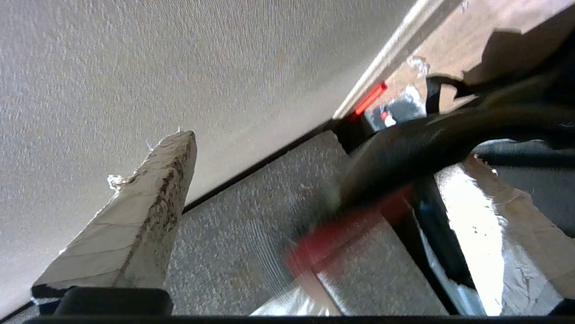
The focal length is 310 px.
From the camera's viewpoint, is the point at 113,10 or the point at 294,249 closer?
the point at 113,10

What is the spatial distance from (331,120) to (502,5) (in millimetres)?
455

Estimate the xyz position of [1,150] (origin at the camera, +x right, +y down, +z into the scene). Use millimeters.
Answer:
(-146, -6, 155)

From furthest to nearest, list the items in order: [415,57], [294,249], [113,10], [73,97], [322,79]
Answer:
[294,249], [415,57], [322,79], [73,97], [113,10]

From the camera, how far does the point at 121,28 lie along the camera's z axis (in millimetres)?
126

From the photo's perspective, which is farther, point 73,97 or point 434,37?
point 434,37

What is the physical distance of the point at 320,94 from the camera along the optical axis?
1.488 feet

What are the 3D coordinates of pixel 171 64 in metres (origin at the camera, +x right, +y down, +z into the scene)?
(-0.064, -0.054, 0.169)

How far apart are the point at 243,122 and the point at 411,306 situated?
62.5 cm

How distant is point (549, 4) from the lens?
283 mm

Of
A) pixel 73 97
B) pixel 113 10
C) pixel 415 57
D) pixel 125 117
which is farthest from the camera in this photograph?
pixel 415 57

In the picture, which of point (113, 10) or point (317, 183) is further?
point (317, 183)

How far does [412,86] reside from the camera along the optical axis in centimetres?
53.3

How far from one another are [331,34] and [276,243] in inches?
20.46

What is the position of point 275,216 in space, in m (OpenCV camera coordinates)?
(-0.026, 0.123, 0.694)

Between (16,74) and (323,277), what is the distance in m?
0.70

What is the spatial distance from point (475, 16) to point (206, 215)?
23.95 inches

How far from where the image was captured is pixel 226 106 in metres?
0.28

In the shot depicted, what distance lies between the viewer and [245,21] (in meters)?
0.17

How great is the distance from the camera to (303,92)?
1.263 feet

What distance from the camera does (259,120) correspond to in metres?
0.39

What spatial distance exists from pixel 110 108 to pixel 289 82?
0.608 feet

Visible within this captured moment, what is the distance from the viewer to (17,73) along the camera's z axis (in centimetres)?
12.0
